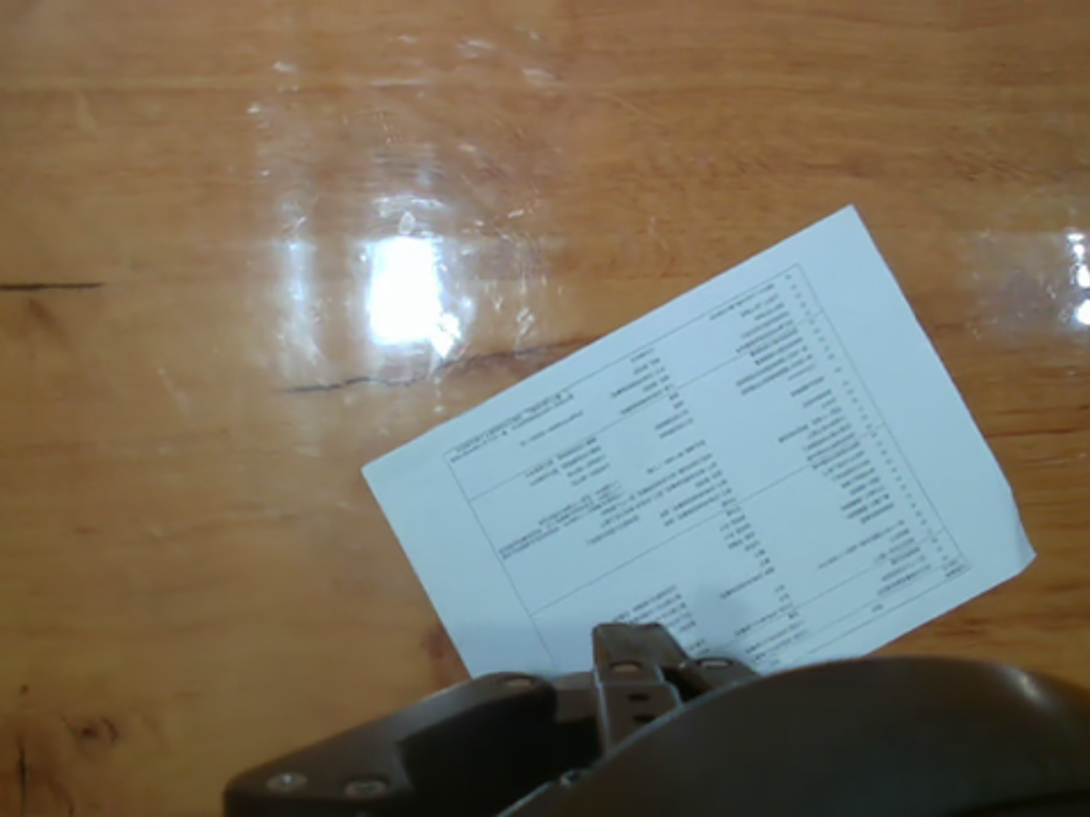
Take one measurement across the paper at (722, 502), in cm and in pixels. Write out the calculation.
True size ≈ 29.7 cm
Endpoints: (458, 645), (950, 380)
Size in pixels = √((950 − 458)² + (645 − 380)²) = 559 px
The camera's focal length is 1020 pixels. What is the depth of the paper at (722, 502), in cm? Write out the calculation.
Depth = focal length × true size ÷ size in pixels = 1020 × 29.7 ÷ 559 = 54.2 cm
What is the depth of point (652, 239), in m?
0.548
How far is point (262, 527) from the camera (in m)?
0.536
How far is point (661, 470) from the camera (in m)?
0.543
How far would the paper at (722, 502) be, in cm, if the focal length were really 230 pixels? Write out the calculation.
Depth = focal length × true size ÷ size in pixels = 230 × 29.7 ÷ 559 = 12.2 cm
